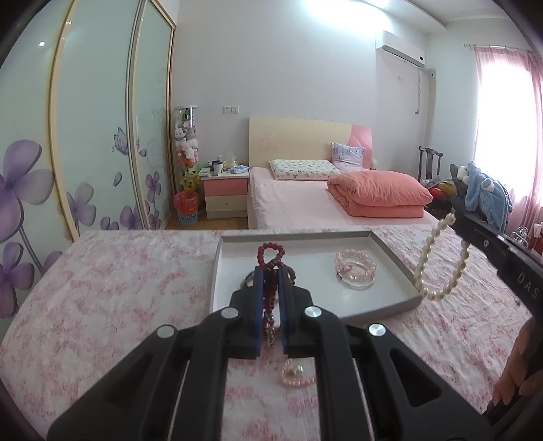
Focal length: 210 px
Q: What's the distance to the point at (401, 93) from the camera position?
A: approx. 6.7 feet
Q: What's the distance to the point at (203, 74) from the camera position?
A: approx. 5.7 feet
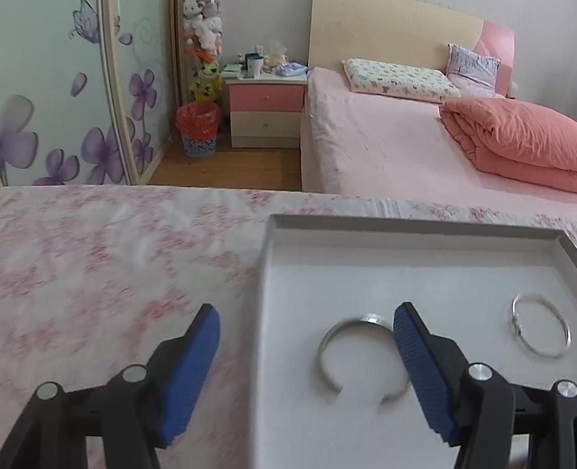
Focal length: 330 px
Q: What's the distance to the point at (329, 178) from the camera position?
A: approx. 3.2 feet
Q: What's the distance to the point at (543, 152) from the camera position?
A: approx. 3.0 feet
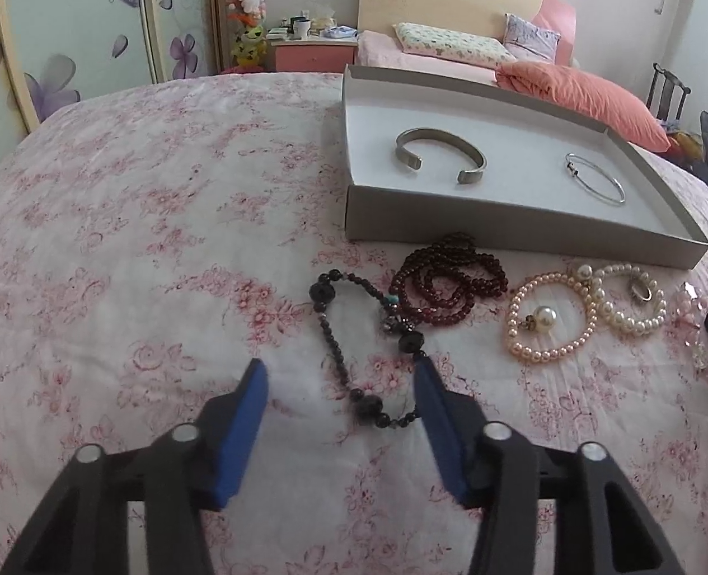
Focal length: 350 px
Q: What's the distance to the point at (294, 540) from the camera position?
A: approx. 0.3 feet
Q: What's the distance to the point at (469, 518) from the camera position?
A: approx. 0.3 feet
